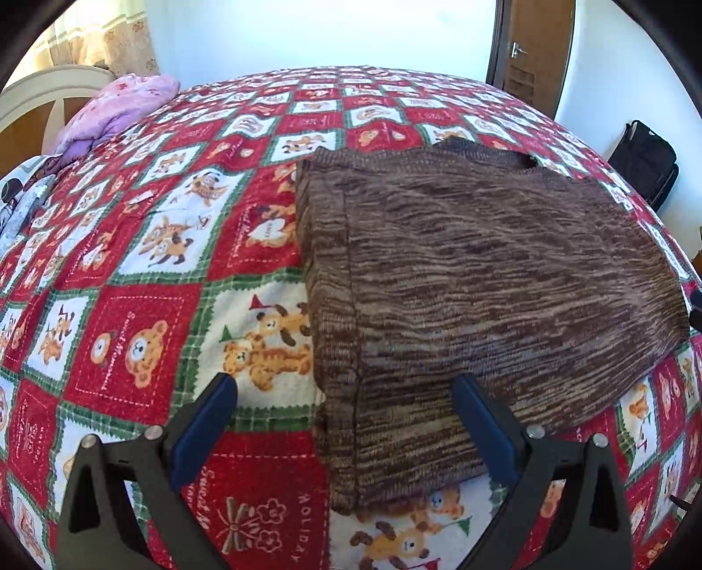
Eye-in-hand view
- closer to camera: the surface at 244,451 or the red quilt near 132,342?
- the surface at 244,451
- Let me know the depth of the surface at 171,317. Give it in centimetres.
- about 14.1 centimetres
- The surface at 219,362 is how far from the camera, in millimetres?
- about 125 millimetres
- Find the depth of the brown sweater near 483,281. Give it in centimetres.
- about 13.0 centimetres
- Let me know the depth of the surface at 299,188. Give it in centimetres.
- about 19.2 centimetres
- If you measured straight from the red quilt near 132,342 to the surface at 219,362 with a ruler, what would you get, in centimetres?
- about 6.6 centimetres
